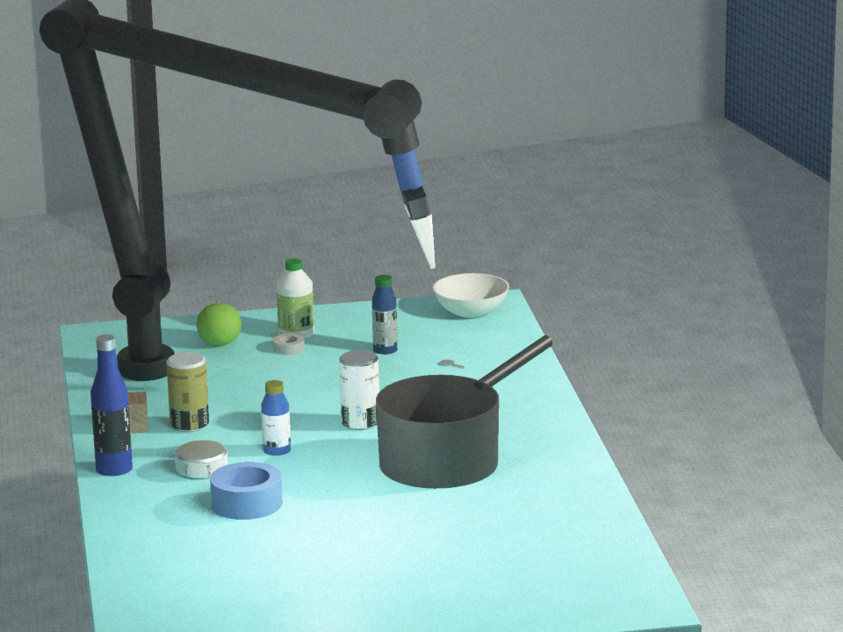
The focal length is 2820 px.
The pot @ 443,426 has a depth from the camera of 4.46 m.
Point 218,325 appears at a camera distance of 5.04 m.
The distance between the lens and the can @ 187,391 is 4.70 m.
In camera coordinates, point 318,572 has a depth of 4.24 m.
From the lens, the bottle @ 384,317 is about 5.00 m away.
